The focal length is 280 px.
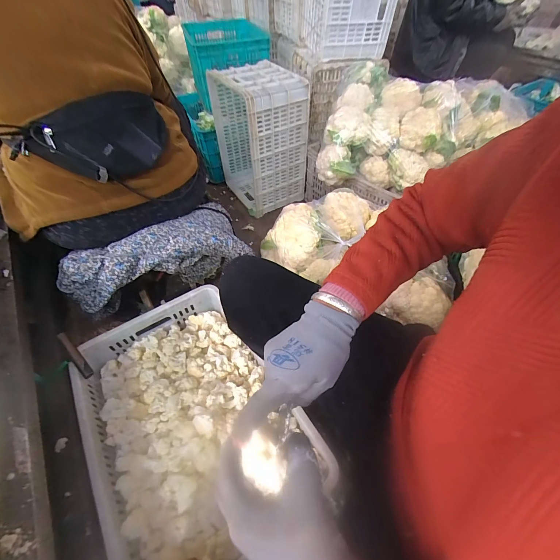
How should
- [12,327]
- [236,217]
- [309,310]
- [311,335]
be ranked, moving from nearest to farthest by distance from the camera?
1. [311,335]
2. [309,310]
3. [12,327]
4. [236,217]

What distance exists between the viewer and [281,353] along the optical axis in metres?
0.290

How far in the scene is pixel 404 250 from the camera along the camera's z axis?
335mm

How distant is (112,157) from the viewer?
22.81 inches

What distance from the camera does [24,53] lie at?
1.695 ft

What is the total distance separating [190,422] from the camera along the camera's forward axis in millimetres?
514

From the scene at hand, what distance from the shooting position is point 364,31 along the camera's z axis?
3.348ft

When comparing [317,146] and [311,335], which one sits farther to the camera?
[317,146]

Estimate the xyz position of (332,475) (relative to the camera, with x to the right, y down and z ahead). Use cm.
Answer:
(8.4, 31.8, 46.2)

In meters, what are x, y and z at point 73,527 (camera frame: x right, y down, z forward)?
(-0.334, 0.401, 0.460)

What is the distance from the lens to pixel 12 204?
0.674m

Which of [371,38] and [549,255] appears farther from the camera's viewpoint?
[371,38]

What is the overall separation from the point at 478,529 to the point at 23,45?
86.1cm

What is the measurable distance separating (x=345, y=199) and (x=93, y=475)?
0.811m

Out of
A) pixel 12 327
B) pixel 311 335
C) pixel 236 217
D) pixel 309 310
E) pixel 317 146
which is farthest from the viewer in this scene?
pixel 236 217

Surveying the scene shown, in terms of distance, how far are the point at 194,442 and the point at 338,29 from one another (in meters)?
1.320

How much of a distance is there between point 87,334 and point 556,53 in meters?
2.594

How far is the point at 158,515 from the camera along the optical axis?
0.472m

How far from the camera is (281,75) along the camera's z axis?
41.90 inches

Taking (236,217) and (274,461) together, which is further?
(236,217)

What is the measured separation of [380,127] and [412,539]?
3.398ft

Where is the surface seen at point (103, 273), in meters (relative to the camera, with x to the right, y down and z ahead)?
(-0.413, -0.014, 0.667)

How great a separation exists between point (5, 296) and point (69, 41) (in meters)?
0.529
